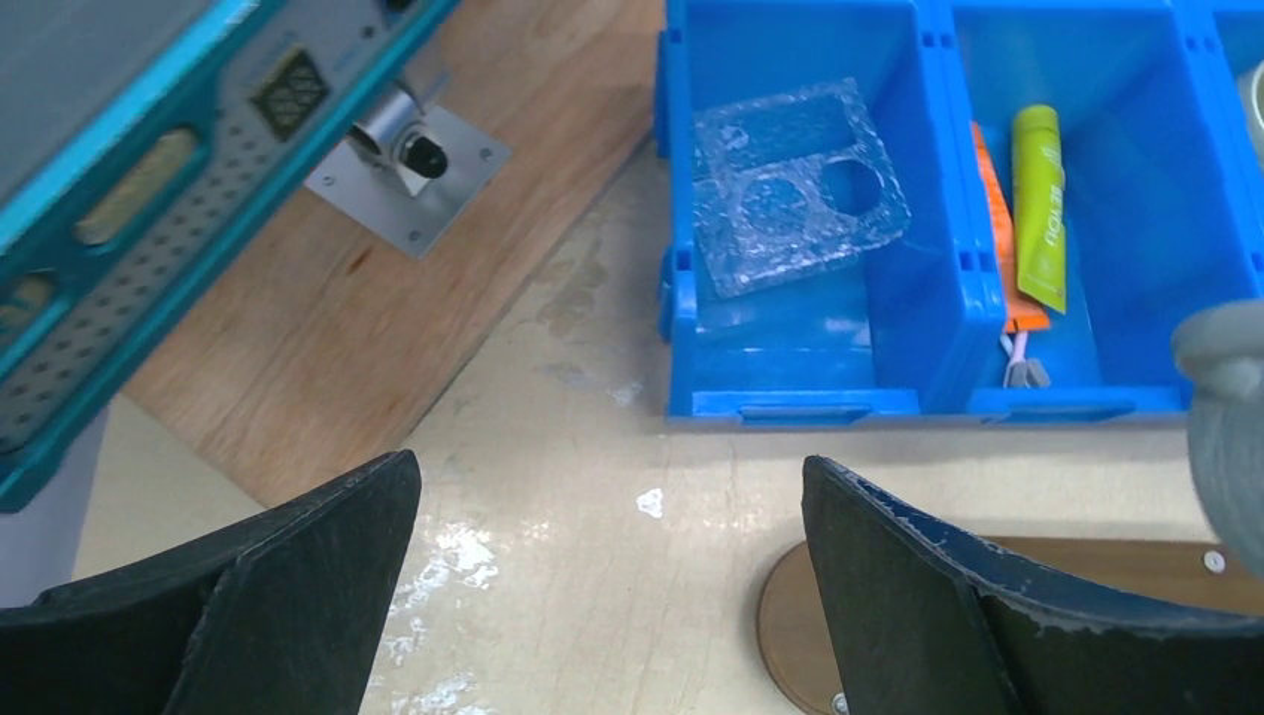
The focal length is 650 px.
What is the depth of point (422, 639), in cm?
36.7
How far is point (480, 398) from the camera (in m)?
0.407
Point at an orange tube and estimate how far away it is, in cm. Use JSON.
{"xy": [1024, 313], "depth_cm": 41.0}
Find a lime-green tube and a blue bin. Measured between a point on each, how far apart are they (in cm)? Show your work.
Lime-green tube: pixel (1038, 137), depth ≈ 43.4 cm
Blue bin: pixel (862, 343), depth ≈ 42.2 cm
Difference in the image plane ≈ 18.8 cm
Depth difference = 43.4 - 42.2 = 1.2 cm
Straight-line distance = √(difference in the image plane² + depth difference²) = √(18.8² + 1.2²) = 18.8 cm
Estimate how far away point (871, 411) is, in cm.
35.5
